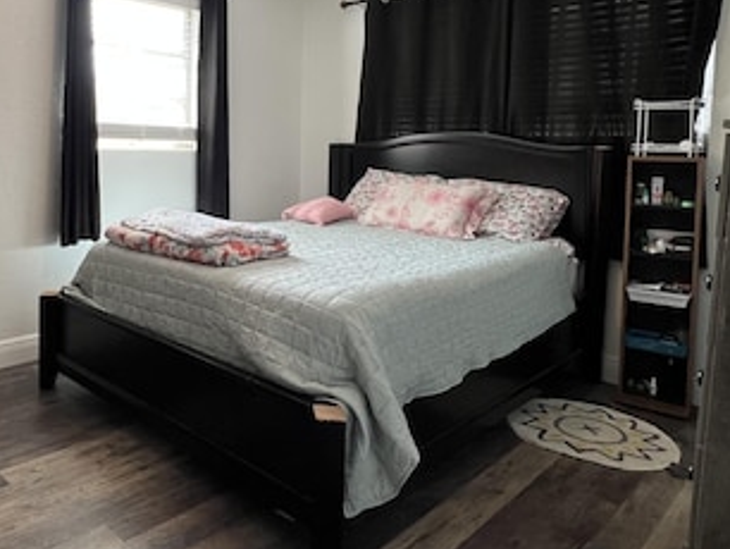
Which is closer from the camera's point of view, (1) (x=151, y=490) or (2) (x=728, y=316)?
(2) (x=728, y=316)

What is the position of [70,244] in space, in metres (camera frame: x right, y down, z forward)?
(-1.61, -0.16, 3.05)

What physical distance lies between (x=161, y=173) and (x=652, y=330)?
2705 mm

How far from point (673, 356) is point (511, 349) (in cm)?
99

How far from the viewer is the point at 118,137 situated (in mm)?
3287

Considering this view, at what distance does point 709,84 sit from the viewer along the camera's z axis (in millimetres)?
3203

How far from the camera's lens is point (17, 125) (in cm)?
277

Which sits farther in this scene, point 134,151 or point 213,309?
point 134,151

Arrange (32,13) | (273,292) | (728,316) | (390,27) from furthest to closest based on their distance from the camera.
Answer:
(390,27) → (32,13) → (273,292) → (728,316)

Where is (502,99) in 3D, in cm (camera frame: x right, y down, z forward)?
(74, -104, 364)

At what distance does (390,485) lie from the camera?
196 cm

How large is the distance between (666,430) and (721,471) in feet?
5.44

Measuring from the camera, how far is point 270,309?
6.46ft

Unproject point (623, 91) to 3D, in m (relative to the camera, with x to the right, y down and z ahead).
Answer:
(1.24, -0.96, 3.33)

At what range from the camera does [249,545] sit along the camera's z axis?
1933mm

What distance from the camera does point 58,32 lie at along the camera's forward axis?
9.28 feet

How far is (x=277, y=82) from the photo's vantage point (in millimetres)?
4290

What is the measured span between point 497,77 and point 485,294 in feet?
5.52

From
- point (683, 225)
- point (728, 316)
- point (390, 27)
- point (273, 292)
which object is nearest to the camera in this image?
point (728, 316)

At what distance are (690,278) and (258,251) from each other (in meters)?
2.05

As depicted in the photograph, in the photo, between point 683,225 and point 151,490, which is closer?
point 151,490

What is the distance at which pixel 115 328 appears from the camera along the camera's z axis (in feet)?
7.87

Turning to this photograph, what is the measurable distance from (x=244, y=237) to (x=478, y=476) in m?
1.21
